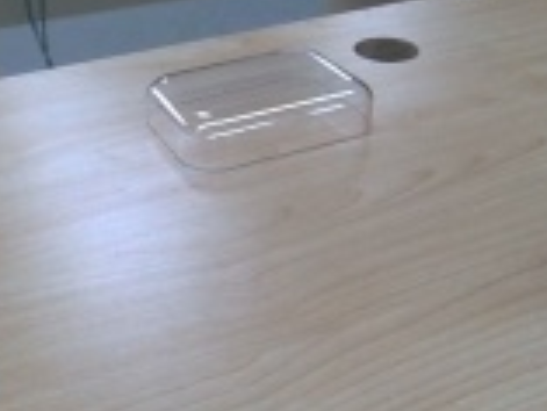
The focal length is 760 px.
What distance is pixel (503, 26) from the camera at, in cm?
The depth is 65.7 centimeters.
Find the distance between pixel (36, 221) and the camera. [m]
I'd say 0.424 meters.
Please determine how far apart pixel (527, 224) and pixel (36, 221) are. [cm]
It's about 27.2 centimeters.
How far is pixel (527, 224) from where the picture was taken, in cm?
It's about 41.9 centimeters away.
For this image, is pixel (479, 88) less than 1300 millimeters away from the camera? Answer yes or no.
yes
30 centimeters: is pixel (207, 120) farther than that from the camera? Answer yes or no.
yes
